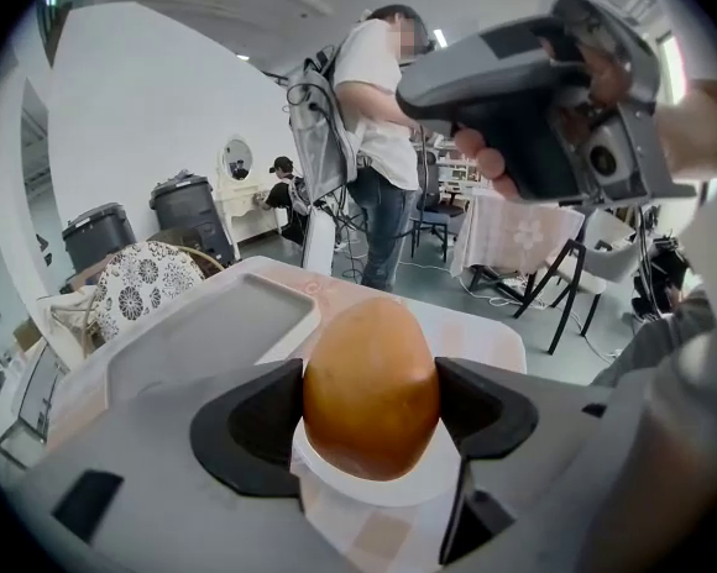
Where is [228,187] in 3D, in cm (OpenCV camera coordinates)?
(-175.9, -129.6, 201.3)

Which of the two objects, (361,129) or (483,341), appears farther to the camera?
(361,129)

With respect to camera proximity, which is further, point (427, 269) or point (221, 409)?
point (427, 269)

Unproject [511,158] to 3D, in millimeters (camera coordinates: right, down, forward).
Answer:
(77, -63, 64)

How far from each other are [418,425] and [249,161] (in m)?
3.192

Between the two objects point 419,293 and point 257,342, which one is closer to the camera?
point 257,342

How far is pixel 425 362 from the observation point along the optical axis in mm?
88

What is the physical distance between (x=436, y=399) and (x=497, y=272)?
1.743 metres

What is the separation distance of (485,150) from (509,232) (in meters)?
1.180

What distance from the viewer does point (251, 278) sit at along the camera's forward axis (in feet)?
1.093

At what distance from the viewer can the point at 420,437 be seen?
2.92 inches

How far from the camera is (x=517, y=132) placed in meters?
0.052

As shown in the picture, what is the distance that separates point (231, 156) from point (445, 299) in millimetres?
3048

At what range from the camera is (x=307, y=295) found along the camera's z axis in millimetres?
266

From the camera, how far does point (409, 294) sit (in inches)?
55.67

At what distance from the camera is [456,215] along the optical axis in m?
1.880

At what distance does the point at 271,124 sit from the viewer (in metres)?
2.145

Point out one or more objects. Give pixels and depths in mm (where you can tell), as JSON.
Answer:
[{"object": "food", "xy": [371, 384], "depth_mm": 77}, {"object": "small white plate", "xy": [393, 488]}]
